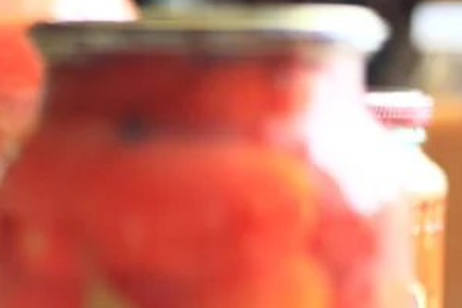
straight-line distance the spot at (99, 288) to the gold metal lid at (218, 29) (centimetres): 6.8
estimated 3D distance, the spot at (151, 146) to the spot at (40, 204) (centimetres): 3.1
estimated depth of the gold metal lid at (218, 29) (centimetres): 49.8
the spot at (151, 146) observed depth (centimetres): 50.4
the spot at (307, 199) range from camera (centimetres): 50.1
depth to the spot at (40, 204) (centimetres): 51.2
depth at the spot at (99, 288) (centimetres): 50.7
